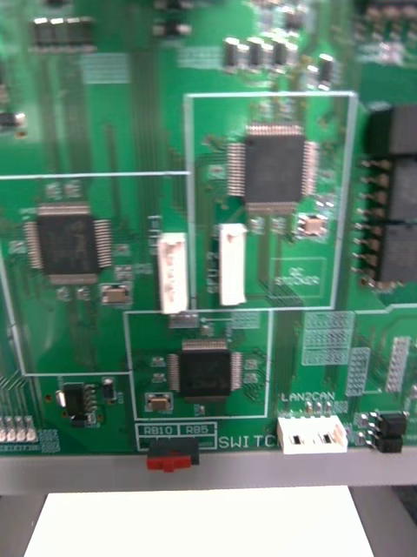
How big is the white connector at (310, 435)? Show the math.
Real size ~ 1.3 cm
Opposite edges: (278, 436), (346, 434)
Size in the image = sqrt((346 - 278)**2 + (436 - 434)**2) = 68 px
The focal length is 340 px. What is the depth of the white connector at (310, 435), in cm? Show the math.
Depth = focal length * real size / size in the image = 340 * 1.3 / 68 = 6.5 cm
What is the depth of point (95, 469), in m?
0.072
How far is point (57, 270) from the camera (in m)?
0.058
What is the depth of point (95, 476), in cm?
7.3
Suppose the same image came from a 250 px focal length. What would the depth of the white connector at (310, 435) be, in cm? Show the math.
Depth = focal length * real size / size in the image = 250 * 1.3 / 68 = 4.8 cm
